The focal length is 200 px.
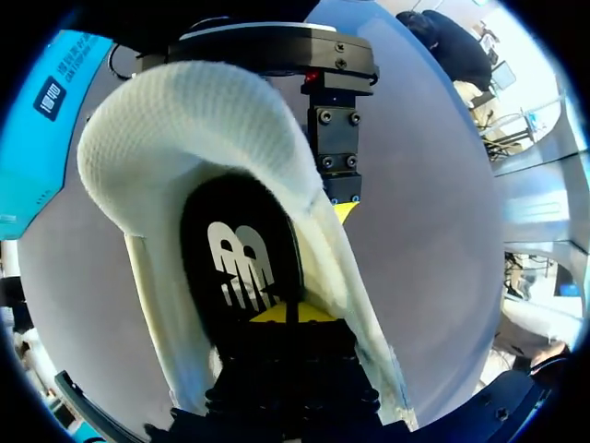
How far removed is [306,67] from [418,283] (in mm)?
193

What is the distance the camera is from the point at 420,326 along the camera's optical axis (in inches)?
6.15

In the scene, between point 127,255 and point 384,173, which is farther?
point 384,173

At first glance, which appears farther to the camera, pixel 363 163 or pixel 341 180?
pixel 363 163

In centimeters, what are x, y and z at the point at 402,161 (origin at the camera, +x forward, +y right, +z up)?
(16.1, 10.6, 6.2)

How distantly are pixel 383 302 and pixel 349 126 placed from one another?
0.143m

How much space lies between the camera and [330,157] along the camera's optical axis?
0.255 ft

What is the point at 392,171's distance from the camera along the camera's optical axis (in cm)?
15.8

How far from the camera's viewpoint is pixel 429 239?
0.162 metres

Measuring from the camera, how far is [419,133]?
17.0 cm

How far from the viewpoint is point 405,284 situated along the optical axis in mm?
154

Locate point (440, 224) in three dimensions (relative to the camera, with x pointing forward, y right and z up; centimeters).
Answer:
(16.6, 15.7, 0.2)

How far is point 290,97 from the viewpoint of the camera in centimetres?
14.6

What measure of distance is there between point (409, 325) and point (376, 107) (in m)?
0.225

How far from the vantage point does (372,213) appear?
5.95 inches

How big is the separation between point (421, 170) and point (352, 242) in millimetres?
114

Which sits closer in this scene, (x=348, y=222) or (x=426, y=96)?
(x=348, y=222)
